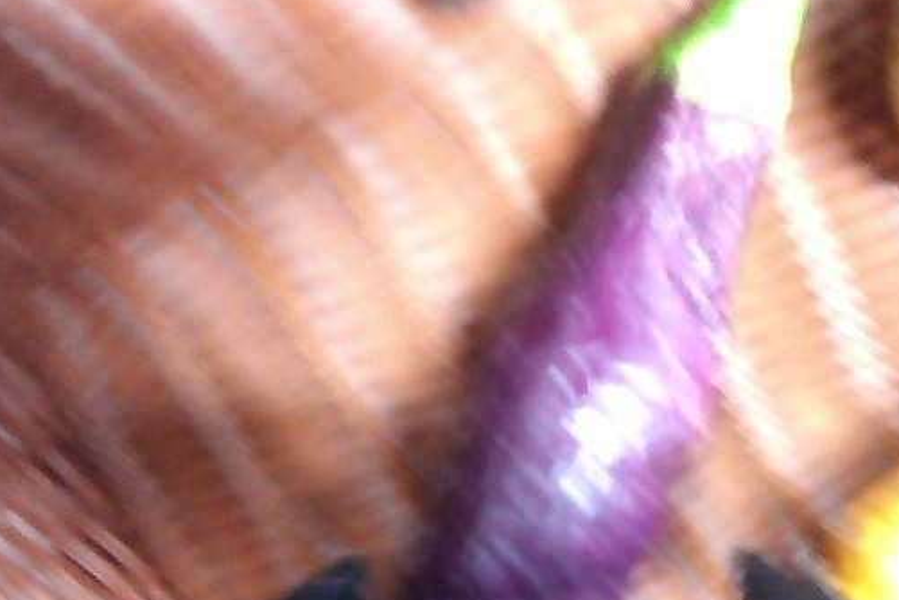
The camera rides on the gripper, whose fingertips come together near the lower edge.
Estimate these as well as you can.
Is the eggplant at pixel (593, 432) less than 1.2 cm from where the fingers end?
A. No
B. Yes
A.
